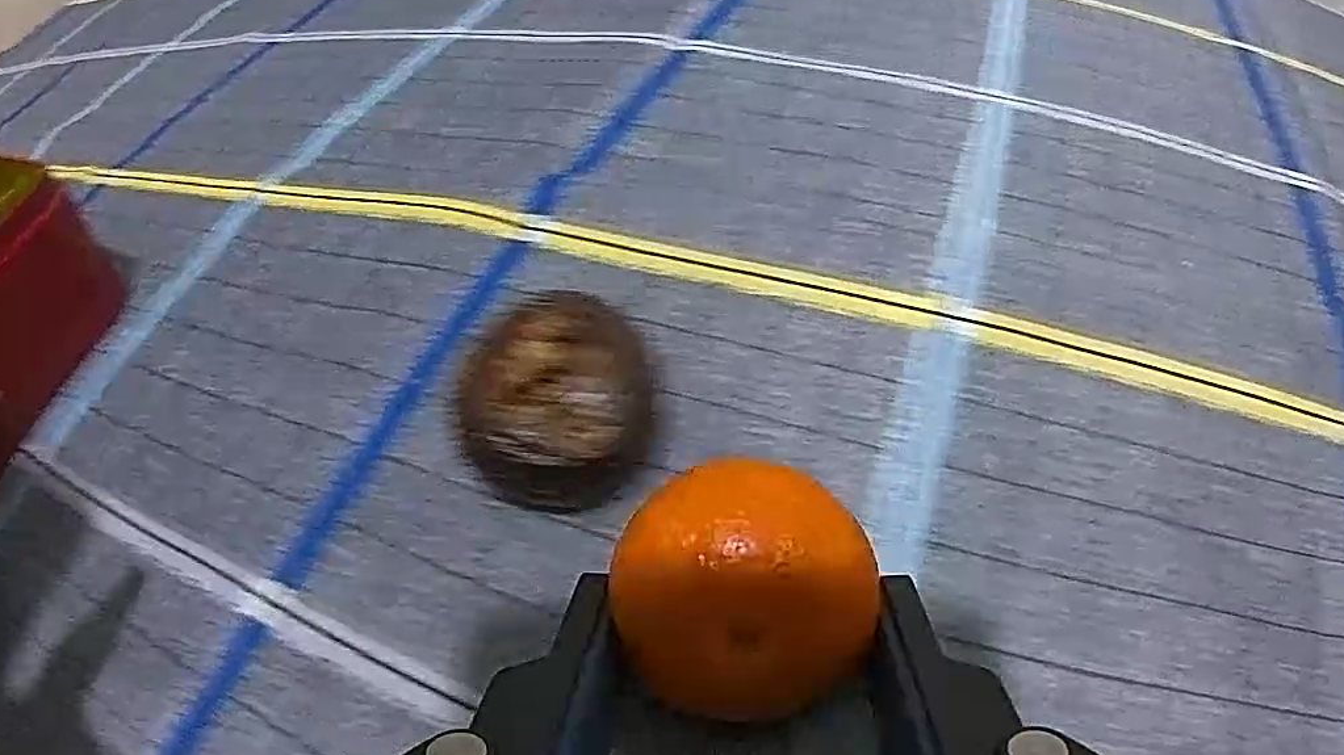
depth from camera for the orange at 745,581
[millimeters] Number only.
98
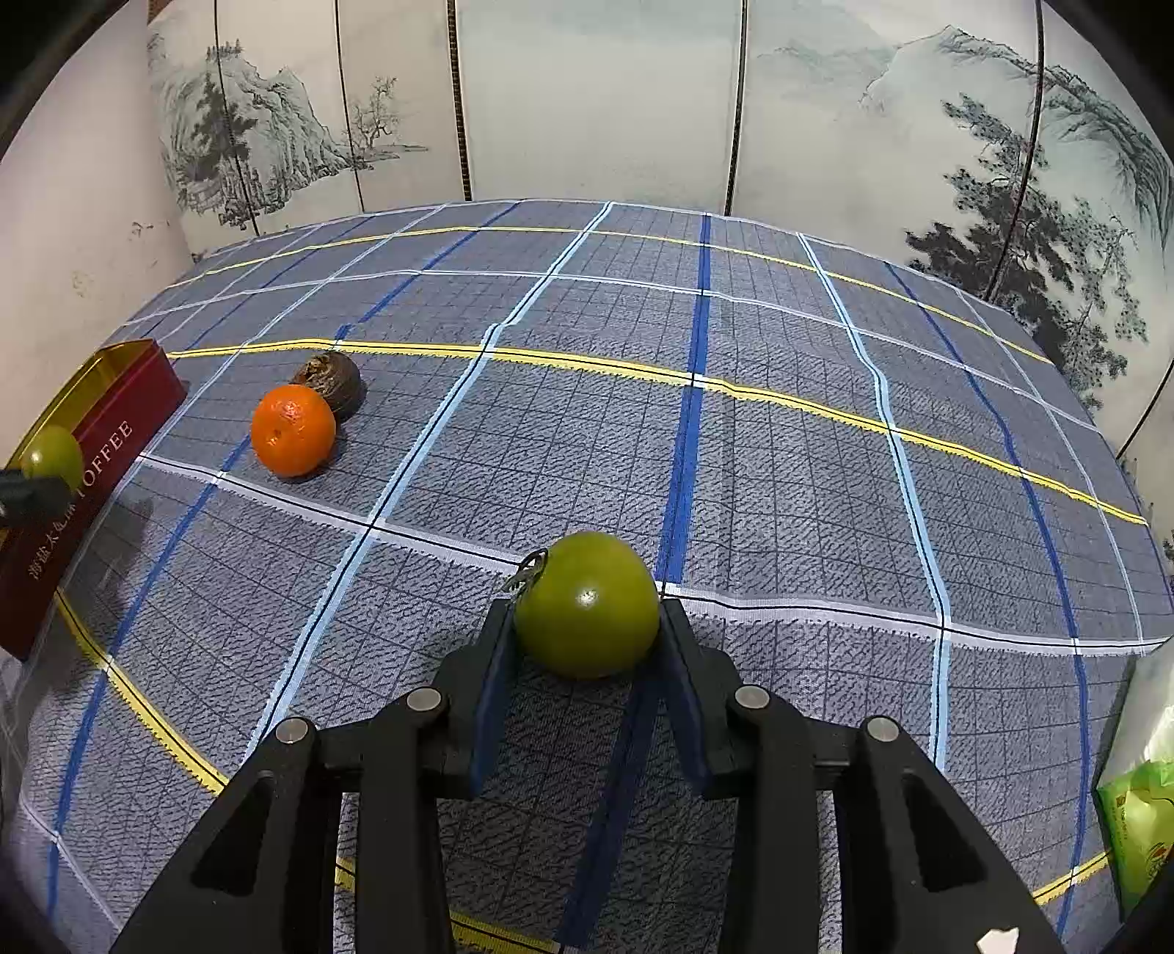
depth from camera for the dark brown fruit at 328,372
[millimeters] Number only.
176
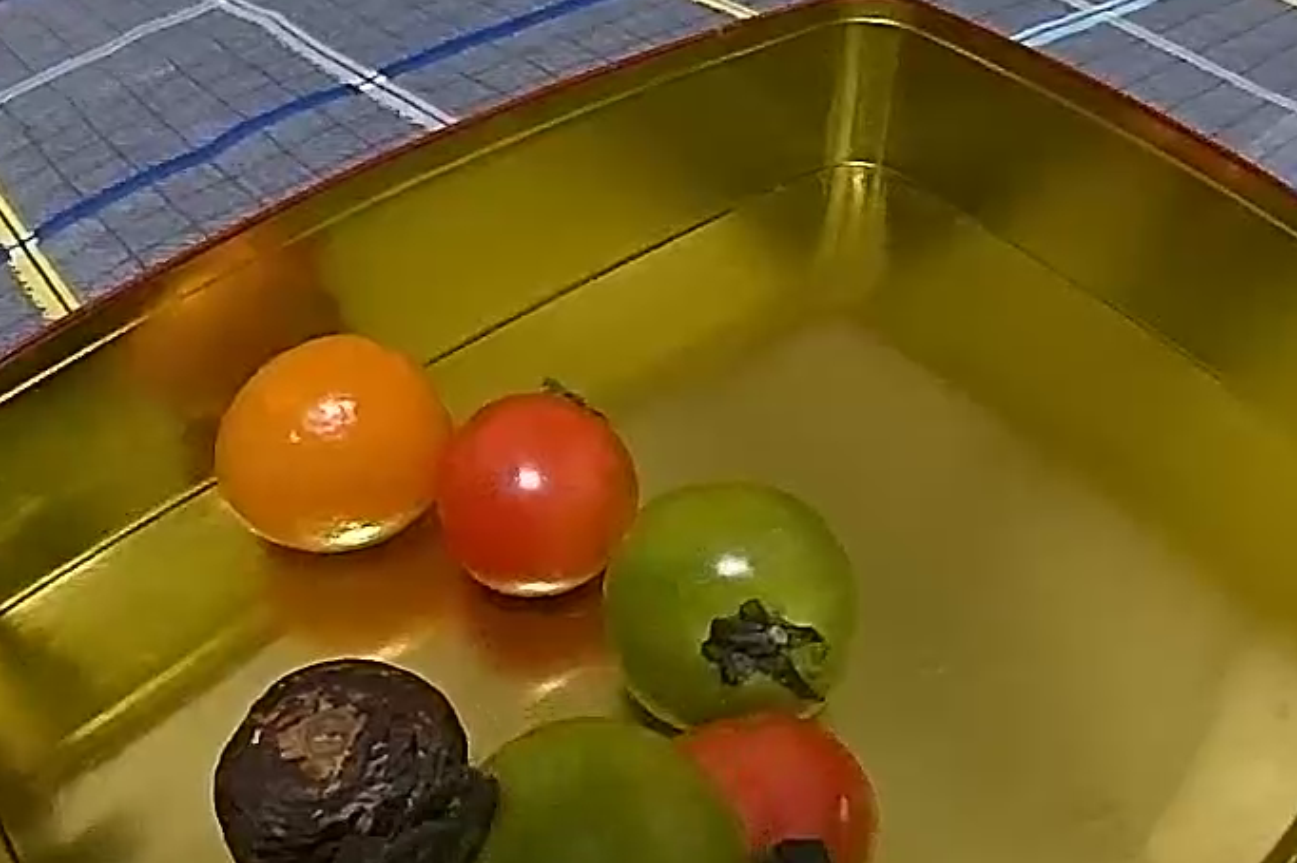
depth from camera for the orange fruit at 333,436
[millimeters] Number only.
177
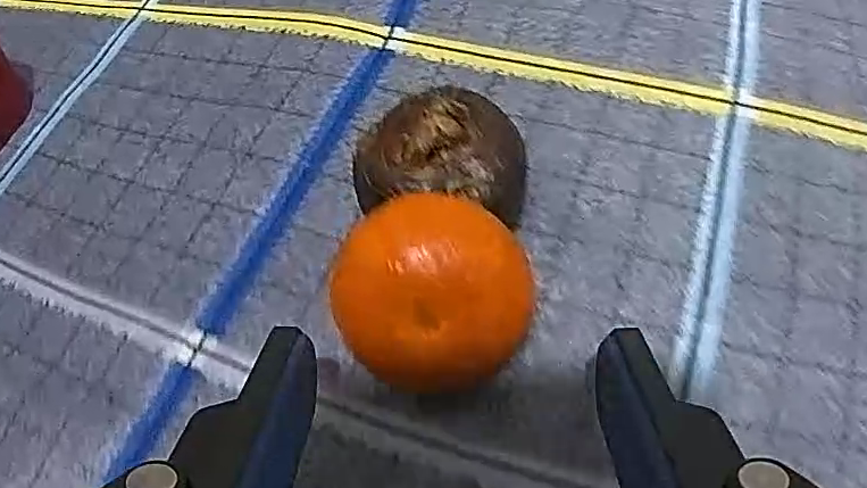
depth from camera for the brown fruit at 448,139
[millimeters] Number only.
148
